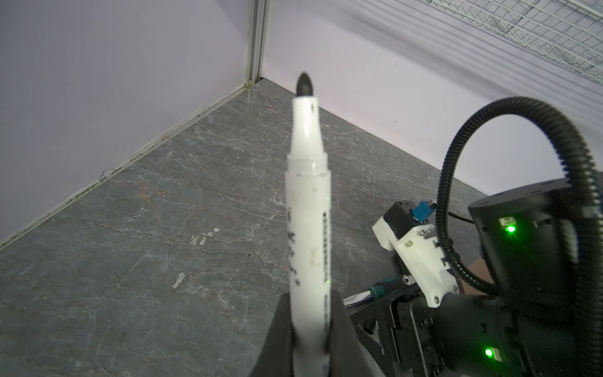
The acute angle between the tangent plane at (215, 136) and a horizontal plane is 0°.
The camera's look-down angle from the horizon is 49°.
